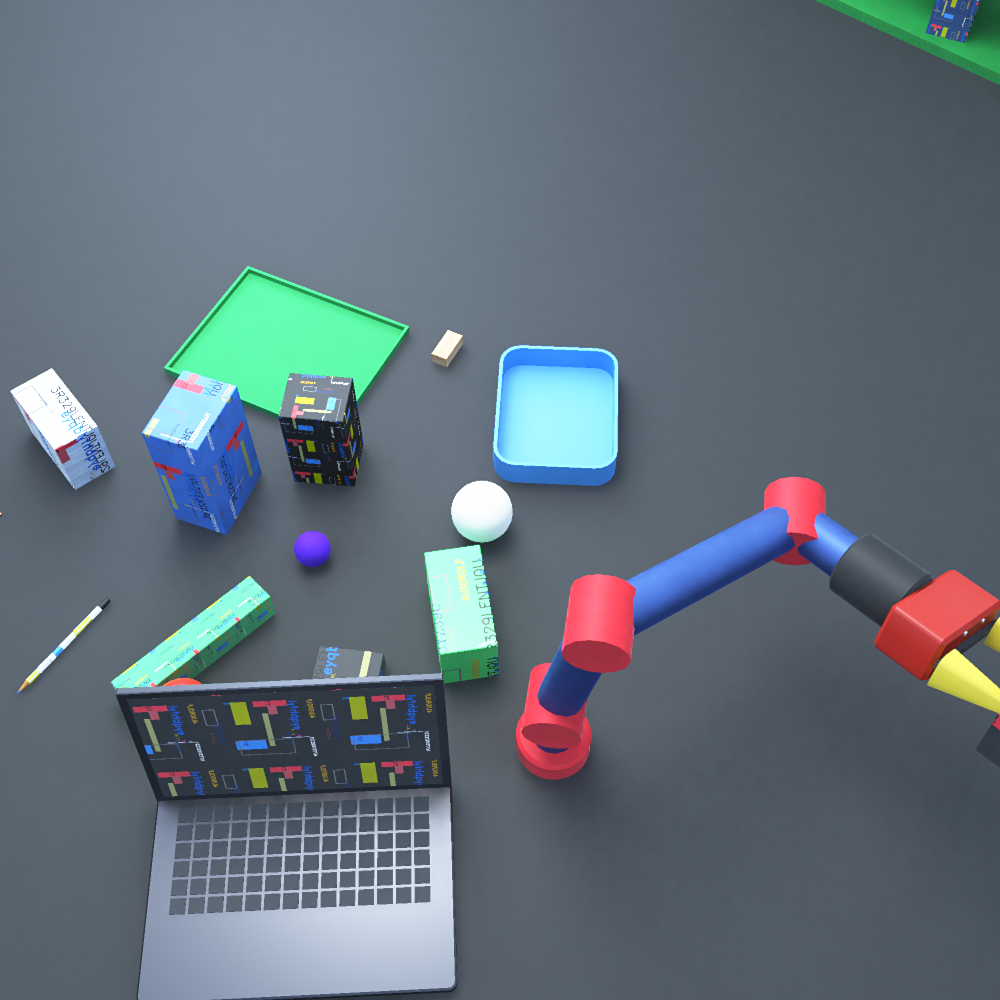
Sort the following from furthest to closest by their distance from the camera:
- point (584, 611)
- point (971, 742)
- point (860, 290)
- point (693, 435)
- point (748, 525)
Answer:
1. point (860, 290)
2. point (693, 435)
3. point (971, 742)
4. point (748, 525)
5. point (584, 611)

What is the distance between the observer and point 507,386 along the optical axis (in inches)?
65.28

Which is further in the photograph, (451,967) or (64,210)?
(64,210)

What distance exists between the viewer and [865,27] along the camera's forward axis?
207.6 centimetres

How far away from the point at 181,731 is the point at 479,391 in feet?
2.041

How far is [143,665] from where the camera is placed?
139.4 centimetres

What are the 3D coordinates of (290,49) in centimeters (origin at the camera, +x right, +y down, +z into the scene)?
(-34.0, -73.2, 205.5)

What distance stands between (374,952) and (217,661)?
1.251 ft

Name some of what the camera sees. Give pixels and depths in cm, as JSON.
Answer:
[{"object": "block", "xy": [447, 348], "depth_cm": 167.6}]

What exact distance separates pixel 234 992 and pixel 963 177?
4.900 ft

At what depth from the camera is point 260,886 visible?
1286mm

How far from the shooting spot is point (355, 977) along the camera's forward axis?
1.237 m

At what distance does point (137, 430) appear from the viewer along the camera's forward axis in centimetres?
162.6

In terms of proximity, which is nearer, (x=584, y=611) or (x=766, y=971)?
(x=584, y=611)

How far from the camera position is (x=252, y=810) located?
1330 millimetres

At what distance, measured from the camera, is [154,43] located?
6.777 feet

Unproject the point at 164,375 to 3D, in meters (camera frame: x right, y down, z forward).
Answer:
(-0.445, -0.165, 1.676)

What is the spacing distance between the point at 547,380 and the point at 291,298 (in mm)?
380
